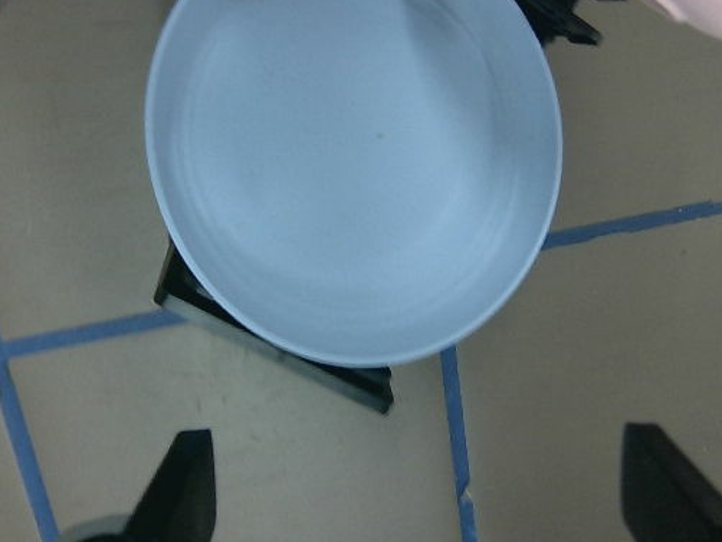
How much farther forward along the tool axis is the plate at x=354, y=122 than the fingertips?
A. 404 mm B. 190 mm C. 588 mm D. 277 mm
B. 190 mm
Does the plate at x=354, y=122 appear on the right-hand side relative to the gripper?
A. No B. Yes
A. No
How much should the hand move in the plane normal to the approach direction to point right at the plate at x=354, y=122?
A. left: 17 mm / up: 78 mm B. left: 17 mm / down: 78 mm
A. left: 17 mm / up: 78 mm
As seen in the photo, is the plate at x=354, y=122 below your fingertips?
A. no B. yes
A. no
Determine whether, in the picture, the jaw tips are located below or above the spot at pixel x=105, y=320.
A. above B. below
B. below
